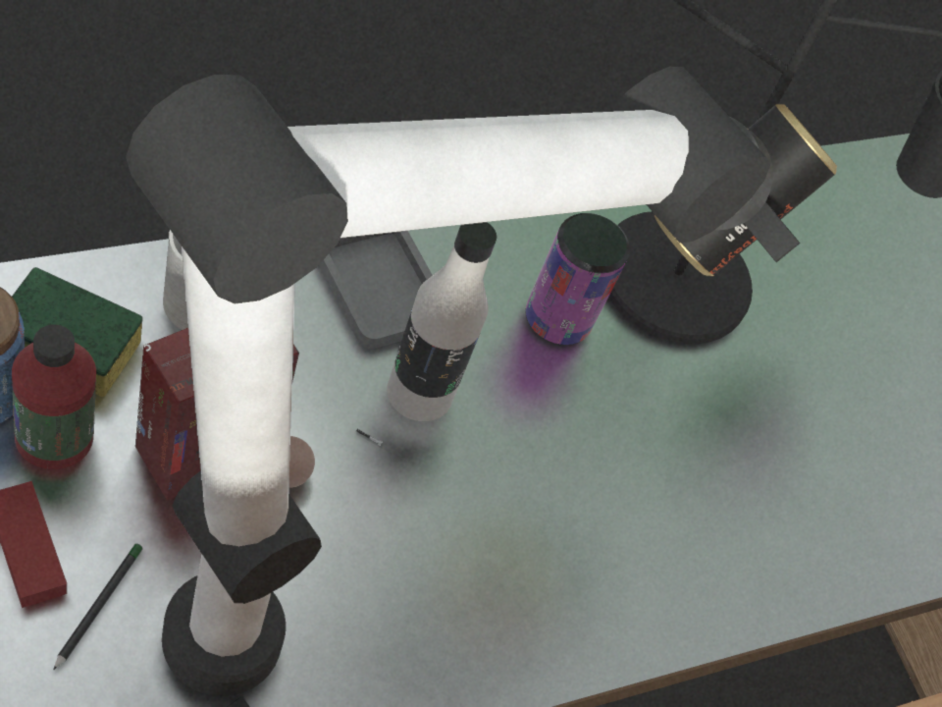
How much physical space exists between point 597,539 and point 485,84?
156.7 cm

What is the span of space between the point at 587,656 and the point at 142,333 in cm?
47.1

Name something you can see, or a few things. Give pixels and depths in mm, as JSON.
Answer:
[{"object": "block", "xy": [29, 546], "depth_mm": 1173}, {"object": "can", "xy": [577, 278], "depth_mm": 1331}]

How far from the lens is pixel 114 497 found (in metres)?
1.23

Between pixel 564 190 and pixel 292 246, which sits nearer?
pixel 292 246

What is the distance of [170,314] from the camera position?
4.366ft

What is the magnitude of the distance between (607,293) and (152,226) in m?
1.22

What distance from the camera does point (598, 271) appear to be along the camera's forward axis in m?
1.32

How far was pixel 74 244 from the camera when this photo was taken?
92.56 inches

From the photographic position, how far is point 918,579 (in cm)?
136.2

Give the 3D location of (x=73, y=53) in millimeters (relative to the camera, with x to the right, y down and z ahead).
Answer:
(-671, -505, 2563)

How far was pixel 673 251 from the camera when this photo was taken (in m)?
1.49

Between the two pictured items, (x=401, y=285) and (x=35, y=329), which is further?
(x=401, y=285)

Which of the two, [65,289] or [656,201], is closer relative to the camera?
[656,201]

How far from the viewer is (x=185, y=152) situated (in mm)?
662

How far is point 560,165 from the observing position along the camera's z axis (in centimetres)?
79.3

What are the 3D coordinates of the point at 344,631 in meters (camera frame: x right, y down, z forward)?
(-0.101, 0.222, 1.212)

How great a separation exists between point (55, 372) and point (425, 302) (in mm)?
292
